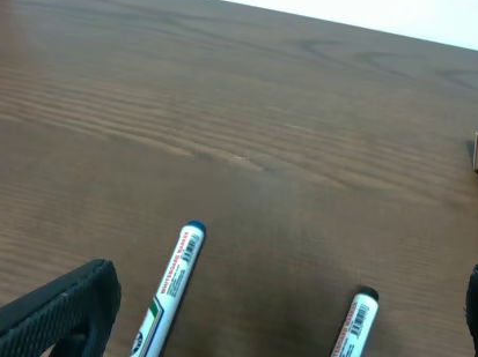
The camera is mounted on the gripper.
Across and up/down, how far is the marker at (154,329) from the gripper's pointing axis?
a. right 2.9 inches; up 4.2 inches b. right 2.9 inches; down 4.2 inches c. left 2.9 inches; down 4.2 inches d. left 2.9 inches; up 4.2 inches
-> c
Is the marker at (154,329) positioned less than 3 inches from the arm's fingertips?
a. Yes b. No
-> b
